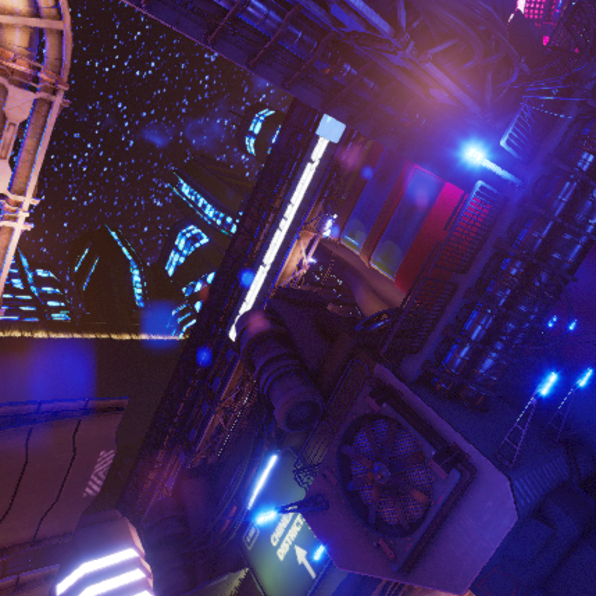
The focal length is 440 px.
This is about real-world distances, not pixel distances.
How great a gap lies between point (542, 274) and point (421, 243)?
79.1 ft

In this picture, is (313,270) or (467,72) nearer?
(467,72)

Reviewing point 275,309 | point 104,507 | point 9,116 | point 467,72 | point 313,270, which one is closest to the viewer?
point 467,72

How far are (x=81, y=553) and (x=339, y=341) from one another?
4572cm

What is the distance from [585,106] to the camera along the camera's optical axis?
13.7 meters

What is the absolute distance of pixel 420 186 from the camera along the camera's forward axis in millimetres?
39964

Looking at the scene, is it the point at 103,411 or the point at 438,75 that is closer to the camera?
the point at 103,411

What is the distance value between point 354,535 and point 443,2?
17.3m

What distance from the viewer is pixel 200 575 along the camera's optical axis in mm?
30578

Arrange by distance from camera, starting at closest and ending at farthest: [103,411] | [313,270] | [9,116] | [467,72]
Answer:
[103,411]
[467,72]
[9,116]
[313,270]

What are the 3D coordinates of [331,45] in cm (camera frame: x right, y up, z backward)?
(107, 814, -1346)

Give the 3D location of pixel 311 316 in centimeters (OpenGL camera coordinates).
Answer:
(98, -109, -3128)

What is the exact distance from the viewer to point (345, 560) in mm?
17541

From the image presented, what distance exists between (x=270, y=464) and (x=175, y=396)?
3799cm

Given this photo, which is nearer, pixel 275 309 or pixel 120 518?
pixel 275 309

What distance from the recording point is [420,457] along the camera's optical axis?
14.9m

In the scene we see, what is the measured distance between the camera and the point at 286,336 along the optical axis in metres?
27.6

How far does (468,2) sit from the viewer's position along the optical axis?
8581mm

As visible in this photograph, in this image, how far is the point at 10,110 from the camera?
1451cm

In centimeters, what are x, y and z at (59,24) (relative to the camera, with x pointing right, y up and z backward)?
(-796, 914, -1389)

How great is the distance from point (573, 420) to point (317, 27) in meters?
21.7

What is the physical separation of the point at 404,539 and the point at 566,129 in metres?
14.0

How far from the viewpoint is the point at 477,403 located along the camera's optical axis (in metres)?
17.2
